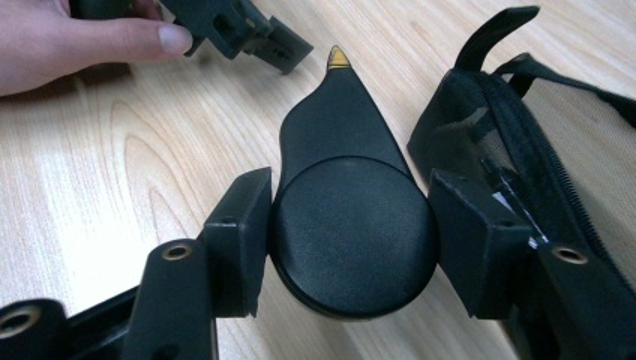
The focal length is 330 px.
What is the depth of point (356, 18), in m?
0.259
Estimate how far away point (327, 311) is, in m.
0.080
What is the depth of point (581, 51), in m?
0.268
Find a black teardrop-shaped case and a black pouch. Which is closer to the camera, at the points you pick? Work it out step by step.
Black teardrop-shaped case: at (354, 234), depth ≈ 8.8 cm
Black pouch: at (522, 144), depth ≈ 11.8 cm
Depths: 8.8 < 11.8
Closer to the camera: black teardrop-shaped case
